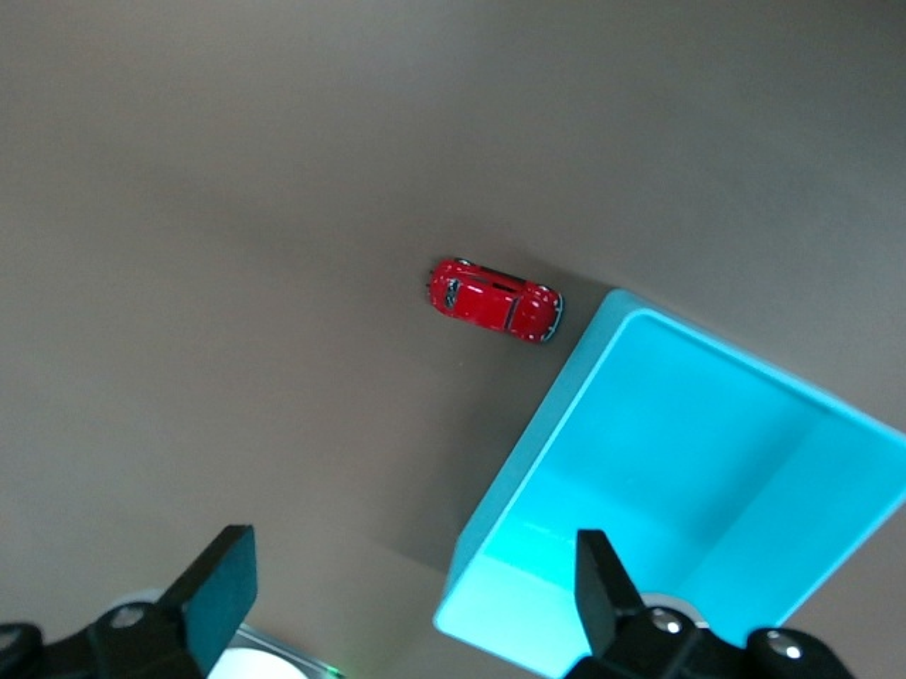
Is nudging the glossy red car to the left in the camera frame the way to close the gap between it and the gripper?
Yes

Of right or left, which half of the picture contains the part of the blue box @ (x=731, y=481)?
Right

